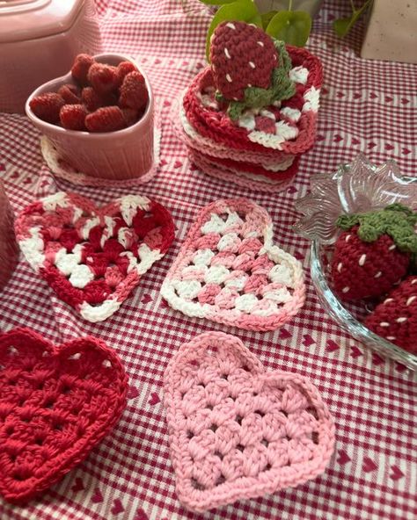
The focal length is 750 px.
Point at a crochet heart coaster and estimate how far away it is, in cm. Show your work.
Position in the image: (239, 423)
Endpoints: (169, 365), (308, 480)
Size in the image = sqrt((308 - 169)**2 + (480 - 365)**2) = 180 px
Real size ~ 11.0 cm
Depth = focal length * real size / size in the image = 750 * 11.0 / 180 = 45.8 cm
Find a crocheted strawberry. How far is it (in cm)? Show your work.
Position in the image: (249, 67)
Endpoints: (221, 24), (271, 103)
Size in the image = sqrt((271 - 221)**2 + (103 - 24)**2) = 93 px
Real size ~ 6.5 cm
Depth = focal length * real size / size in the image = 750 * 6.5 / 93 = 52.4 cm
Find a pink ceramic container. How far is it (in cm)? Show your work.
Position in the image: (103, 145)
Endpoints: (28, 98), (151, 163)
Size in the image = sqrt((151 - 28)**2 + (163 - 98)**2) = 139 px
Real size ~ 10.1 cm
Depth = focal length * real size / size in the image = 750 * 10.1 / 139 = 54.5 cm
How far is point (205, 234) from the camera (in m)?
0.540
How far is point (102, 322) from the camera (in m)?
0.512
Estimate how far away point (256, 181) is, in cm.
56.4
